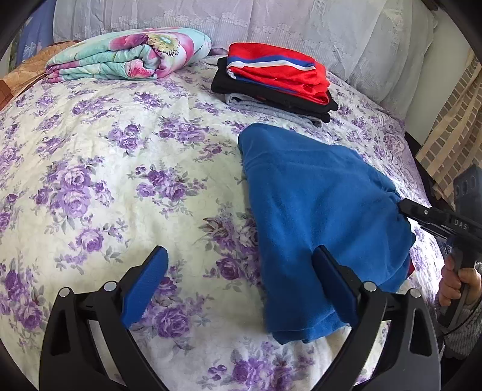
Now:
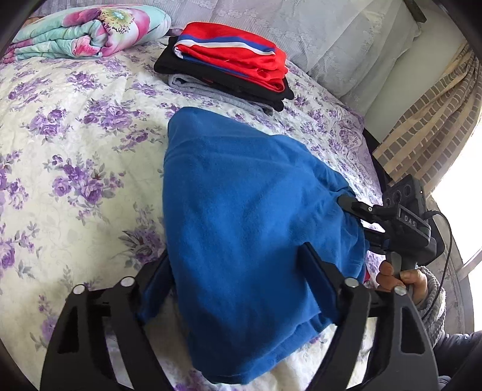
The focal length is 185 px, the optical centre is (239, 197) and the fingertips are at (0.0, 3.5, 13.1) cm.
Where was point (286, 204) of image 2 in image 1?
[345, 203]
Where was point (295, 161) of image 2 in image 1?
[351, 168]
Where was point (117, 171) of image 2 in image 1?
[200, 177]
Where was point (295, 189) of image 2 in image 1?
[353, 191]
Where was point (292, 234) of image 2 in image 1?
[350, 228]
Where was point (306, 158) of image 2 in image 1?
[359, 164]
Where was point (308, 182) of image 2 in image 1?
[364, 186]
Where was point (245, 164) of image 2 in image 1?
[312, 172]
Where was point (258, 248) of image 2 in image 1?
[323, 237]
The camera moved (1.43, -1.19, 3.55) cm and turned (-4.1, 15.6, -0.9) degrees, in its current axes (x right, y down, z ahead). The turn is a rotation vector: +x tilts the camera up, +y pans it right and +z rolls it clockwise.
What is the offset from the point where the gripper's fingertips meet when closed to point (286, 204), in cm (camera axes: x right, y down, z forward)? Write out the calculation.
In image 1: (345, 203)
Lens distortion: too large to triangulate
Depth by eye ≈ 11.8 cm
Right of the camera = (x - centre x) * depth / focal length = (286 - 239) * 11.8 / 185 = 3.0 cm
Down from the camera = (y - centre y) * depth / focal length = (204 - 197) * 11.8 / 185 = 0.4 cm
Offset = (right, down, depth) - fingertips = (3.0, 0.4, 11.8) - (0.0, 3.5, 13.1) = (3.0, -3.1, -1.3) cm
Would closing now pinch that exact spot? no
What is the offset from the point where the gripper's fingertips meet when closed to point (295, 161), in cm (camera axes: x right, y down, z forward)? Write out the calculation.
In image 1: (351, 168)
Lens distortion: too large to triangulate
Depth by eye ≈ 14.9 cm
Right of the camera ≈ 4.7 cm
Down from the camera ≈ -3.0 cm
Offset = (right, down, depth) - fingertips = (4.7, -3.0, 14.9) - (0.0, 3.5, 13.1) = (4.7, -6.5, 1.8) cm
Would closing now pinch that exact spot? no
